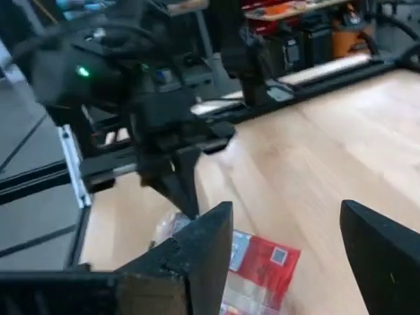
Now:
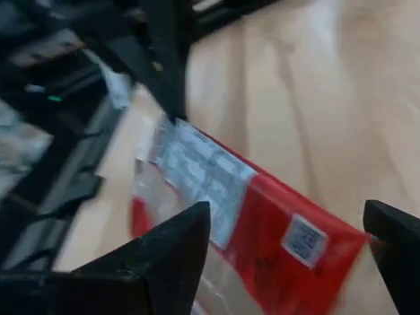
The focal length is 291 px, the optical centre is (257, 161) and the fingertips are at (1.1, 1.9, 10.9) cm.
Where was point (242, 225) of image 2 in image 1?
[247, 258]
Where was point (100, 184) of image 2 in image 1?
[89, 267]
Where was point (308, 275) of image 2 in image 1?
[281, 268]
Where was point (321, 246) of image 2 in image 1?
[285, 257]
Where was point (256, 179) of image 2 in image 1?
[254, 236]
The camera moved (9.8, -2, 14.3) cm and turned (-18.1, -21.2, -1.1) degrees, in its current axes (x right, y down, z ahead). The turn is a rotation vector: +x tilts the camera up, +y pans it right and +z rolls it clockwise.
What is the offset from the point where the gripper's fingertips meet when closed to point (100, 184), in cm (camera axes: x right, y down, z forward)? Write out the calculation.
Match in image 1: (89, 267)
Lens distortion: small
Corrected for the turn = (89, 267) rotated by (18.1, 21.2, 1.1) degrees = (217, 162)
Shift in x = 217 − 100 = 117 px
Pixels from centre = 217 − 257 = -40 px
Depth = (focal length × move right − pixels from centre × move ahead) / shift = (291 × 9.8 − (-40) × 14.3) / 117 = (2851.8 − (-572)) / 117 = 3423.8 / 117 = 29.3 cm
Right of the camera = (x − centre x) × depth / focal length = (100 − 257) × 29.3 / 291 = -15.8 cm
Down from the camera = (y − centre y) × depth / focal length = (184 − 161) × 29.3 / 291 = 2.3 cm
Offset = (right, down, depth) − fingertips = (-15.8, 2.3, 29.3) − (1.1, 1.9, 10.9) = (-16.9, 0.4, 18.4) cm
Between the fingers? no
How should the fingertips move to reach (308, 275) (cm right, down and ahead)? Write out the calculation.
Match in image 1: (281, 268)
Lens distortion: small
Corrected for the turn = (281, 268) rotated by (18.1, 21.2, 1.1) degrees = (392, 178)
Shift in y = 178 − 275 = -97 px
Pixels from centre = 178 − 161 = 17 px
Depth = (focal length × move down − pixels from centre × move ahead) / shift = (291 × (-2) − 17 × 14.3) / (-97) = (-582 − 243.1) / (-97) = -825.1 / (-97) = 8.5 cm
Right of the camera = (x − centre x) × depth / focal length = (308 − 257) × 8.5 / 291 = 1.5 cm
Down from the camera = (y − centre y) × depth / focal length = (275 − 161) × 8.5 / 291 = 3.3 cm
Offset = (right, down, depth) − fingertips = (1.5, 3.3, 8.5) − (1.1, 1.9, 10.9) = (0.4, 1.4, -2.4) cm
Between the fingers? maybe
